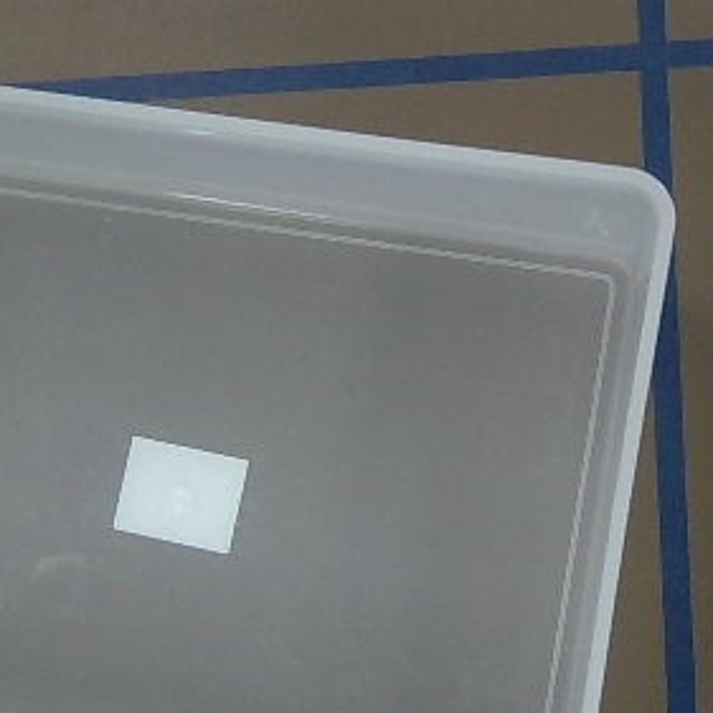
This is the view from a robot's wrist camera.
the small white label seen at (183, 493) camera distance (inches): 17.2
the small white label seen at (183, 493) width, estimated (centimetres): 4.6
